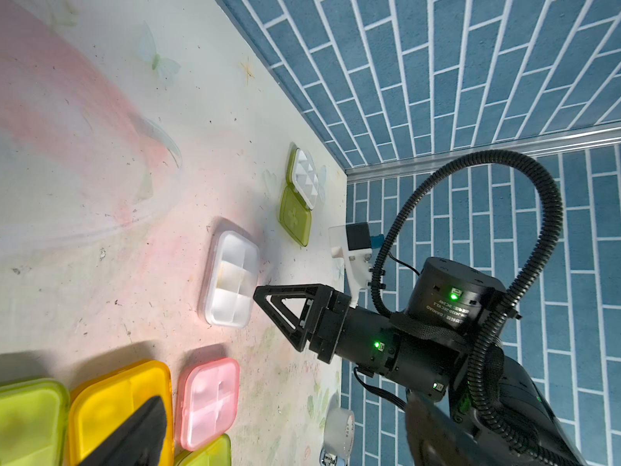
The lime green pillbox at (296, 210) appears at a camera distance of 452 mm.
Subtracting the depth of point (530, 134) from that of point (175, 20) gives -390 mm.
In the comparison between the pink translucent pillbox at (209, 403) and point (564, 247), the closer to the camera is the pink translucent pillbox at (209, 403).
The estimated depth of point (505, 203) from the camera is 670 mm.
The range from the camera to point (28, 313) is 140 mm.
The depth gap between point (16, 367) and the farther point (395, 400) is 116 mm.
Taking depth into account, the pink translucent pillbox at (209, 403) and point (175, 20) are 356 mm apart.
